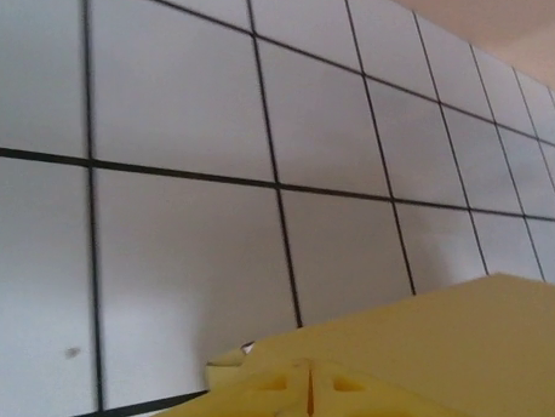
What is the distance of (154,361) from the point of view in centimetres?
19.4

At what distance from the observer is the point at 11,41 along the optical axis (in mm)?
203

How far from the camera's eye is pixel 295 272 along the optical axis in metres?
0.254

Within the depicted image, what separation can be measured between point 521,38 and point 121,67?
0.457 m

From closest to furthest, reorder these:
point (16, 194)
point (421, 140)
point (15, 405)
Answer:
point (15, 405)
point (16, 194)
point (421, 140)

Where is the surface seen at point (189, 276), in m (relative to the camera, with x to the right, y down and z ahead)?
(-0.039, 0.031, 0.216)

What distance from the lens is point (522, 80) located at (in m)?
0.574

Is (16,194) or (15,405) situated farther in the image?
(16,194)

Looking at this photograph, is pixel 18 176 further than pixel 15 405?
Yes

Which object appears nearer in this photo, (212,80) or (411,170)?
(212,80)

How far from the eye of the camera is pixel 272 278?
0.798 ft

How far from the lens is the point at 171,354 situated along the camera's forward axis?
20.0 centimetres

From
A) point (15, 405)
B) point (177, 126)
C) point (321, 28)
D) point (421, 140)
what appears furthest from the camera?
point (421, 140)

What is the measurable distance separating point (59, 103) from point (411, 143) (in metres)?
0.252

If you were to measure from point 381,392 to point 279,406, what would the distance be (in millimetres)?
17

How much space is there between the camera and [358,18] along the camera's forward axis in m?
0.379

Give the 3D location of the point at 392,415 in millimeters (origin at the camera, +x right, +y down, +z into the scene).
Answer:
(17, 31, 70)

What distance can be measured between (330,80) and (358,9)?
96mm

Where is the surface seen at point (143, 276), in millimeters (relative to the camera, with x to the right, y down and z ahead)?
(-56, 29, 204)

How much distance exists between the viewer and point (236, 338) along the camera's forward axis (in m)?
0.220

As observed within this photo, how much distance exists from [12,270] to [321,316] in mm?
147

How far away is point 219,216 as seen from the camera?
0.237 m

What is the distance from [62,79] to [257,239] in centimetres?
11.5
